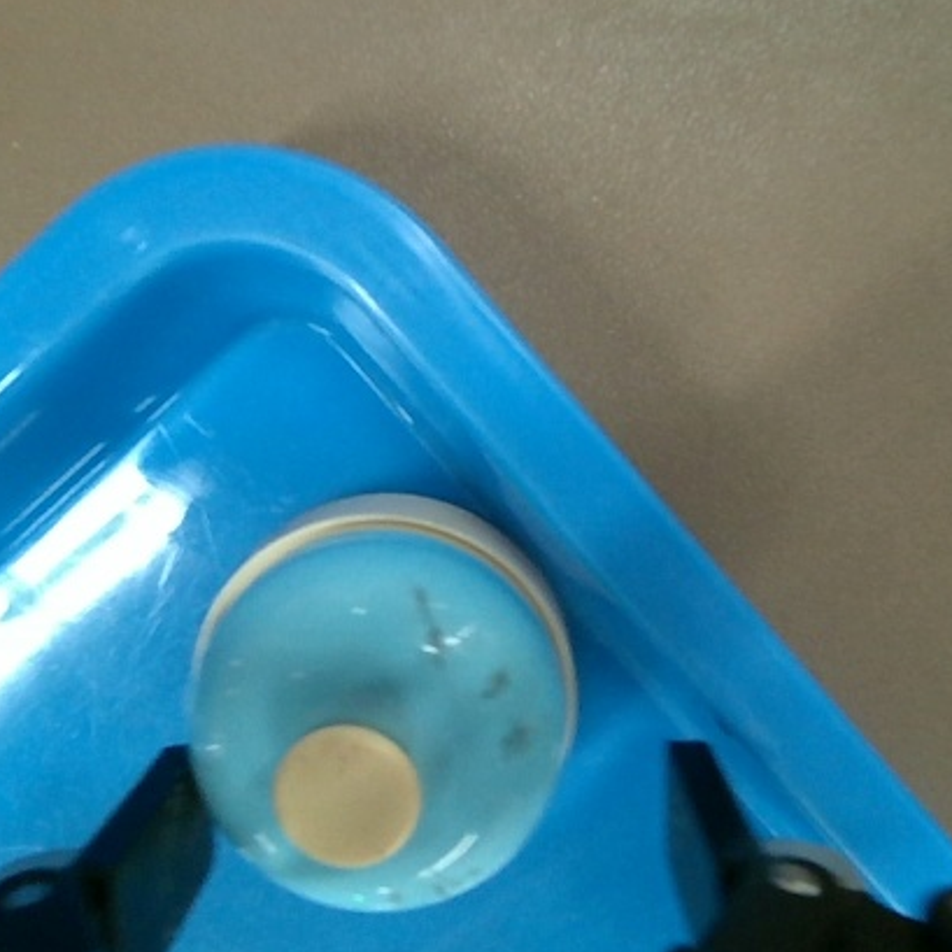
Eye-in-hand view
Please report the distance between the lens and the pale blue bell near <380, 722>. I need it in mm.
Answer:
around 121 mm
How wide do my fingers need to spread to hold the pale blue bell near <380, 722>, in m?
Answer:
around 0.06 m
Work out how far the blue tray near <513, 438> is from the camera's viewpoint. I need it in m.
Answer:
around 0.12 m
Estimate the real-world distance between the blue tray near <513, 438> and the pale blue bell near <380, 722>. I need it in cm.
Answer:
around 4 cm
